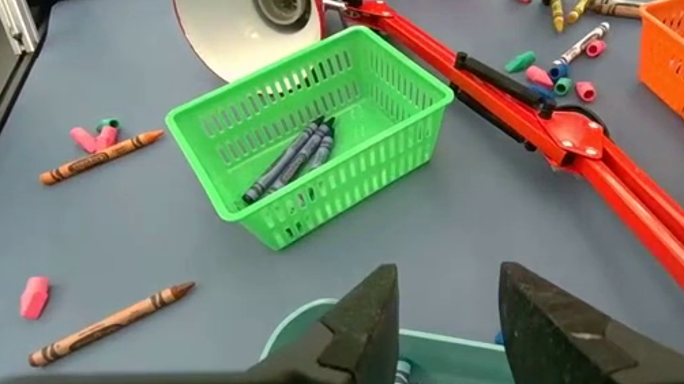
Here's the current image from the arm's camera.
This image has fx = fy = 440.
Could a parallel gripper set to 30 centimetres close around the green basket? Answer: Yep
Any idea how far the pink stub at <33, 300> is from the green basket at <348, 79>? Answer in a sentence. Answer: The green basket at <348, 79> lies at a distance from the pink stub at <33, 300> of about 25 centimetres.
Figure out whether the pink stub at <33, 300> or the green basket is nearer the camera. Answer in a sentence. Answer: Of the green basket and the pink stub at <33, 300>, the shallower in depth is the pink stub.
